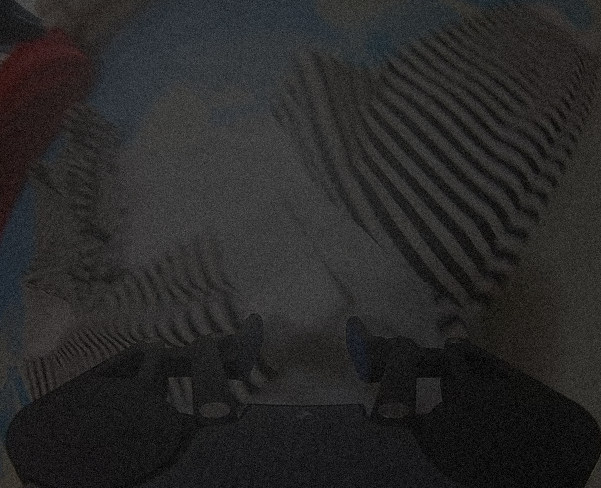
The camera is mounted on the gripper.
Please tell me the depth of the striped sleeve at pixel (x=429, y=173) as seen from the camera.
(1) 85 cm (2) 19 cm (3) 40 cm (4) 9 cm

(2)

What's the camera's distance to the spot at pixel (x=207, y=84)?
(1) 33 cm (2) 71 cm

(1)

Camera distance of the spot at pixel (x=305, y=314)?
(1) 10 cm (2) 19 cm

(2)

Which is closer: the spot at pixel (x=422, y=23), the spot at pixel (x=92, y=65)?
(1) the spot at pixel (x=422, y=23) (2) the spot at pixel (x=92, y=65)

(1)

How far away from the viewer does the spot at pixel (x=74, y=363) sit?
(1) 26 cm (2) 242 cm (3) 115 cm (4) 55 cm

(1)

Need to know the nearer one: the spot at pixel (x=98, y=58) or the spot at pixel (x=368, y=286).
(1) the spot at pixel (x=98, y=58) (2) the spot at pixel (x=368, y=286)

(2)

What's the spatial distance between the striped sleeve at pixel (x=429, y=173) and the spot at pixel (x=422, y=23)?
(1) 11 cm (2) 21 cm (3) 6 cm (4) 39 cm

(2)

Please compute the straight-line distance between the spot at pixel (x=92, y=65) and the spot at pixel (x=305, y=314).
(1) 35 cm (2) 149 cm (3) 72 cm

(3)

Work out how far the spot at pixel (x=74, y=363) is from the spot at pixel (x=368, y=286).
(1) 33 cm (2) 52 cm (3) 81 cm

(1)

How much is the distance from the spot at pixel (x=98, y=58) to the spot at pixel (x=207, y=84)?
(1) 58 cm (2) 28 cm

(1)

